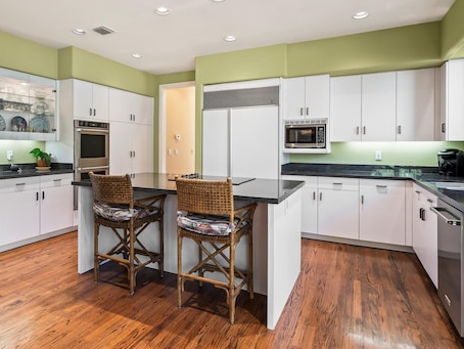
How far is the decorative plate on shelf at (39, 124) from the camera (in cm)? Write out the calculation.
Edges: (28, 124), (49, 124)
Actual size ≈ 29.9 cm
Apparent size = 49 − 28 = 21 px
Focal length ≈ 290 px
Depth = focal length × actual size / apparent size = 290 × 29.9 / 21 = 412.9 cm
